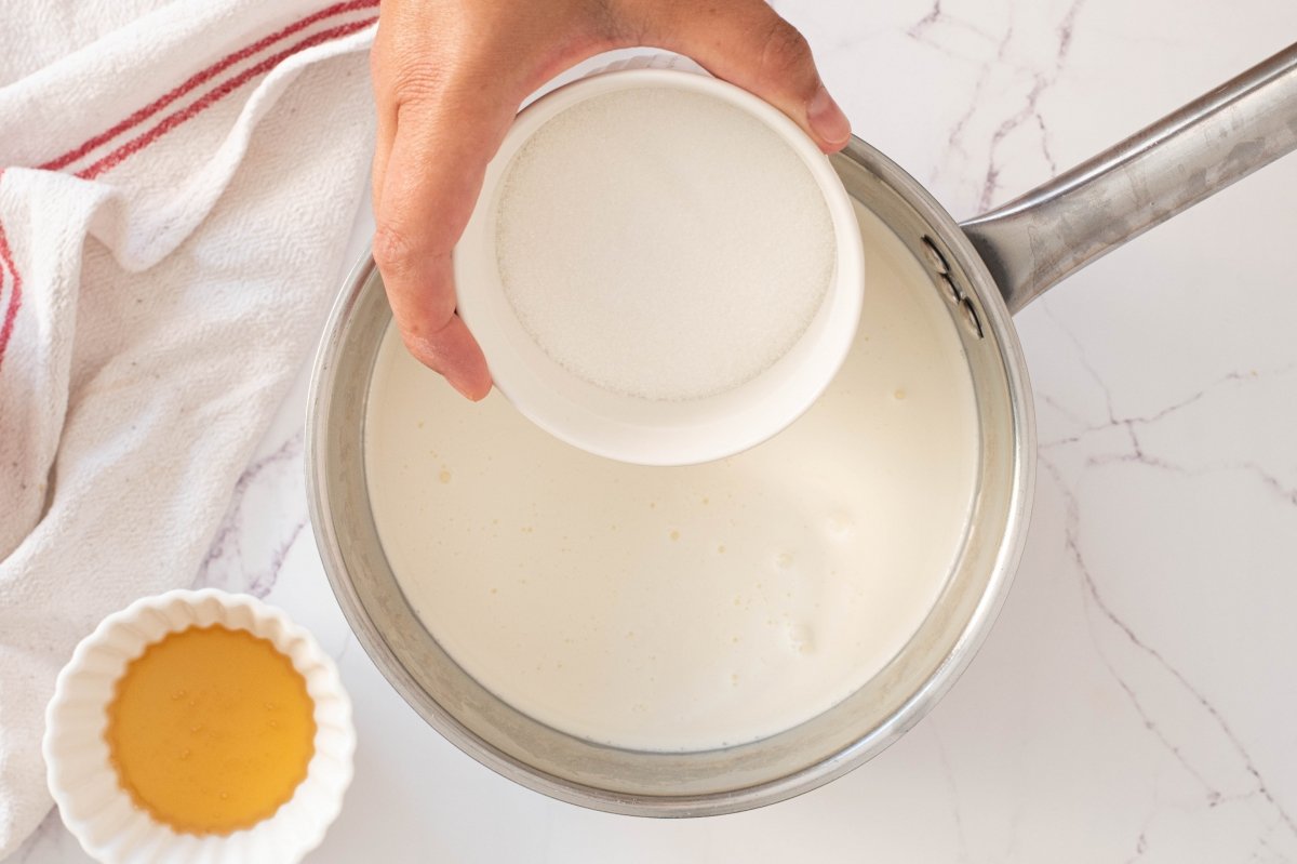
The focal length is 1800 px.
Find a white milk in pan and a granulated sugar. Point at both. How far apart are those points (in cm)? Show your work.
White milk in pan: at (686, 539), depth ≈ 48.7 cm
Granulated sugar: at (662, 244), depth ≈ 42.0 cm
Offset in the image plane ≈ 7.3 cm
Depth offset = 48.7 - 42.0 = 6.7 cm
Straight-line distance = √(offset in the image plane² + depth offset²) = √(7.3² + 6.7²) = 9.9 cm
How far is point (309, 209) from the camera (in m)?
0.505
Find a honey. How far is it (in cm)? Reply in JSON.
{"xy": [212, 729], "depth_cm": 49.0}
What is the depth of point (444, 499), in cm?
48.3
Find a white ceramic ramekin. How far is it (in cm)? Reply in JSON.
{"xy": [641, 415], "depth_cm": 44.1}
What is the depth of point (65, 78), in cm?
49.7
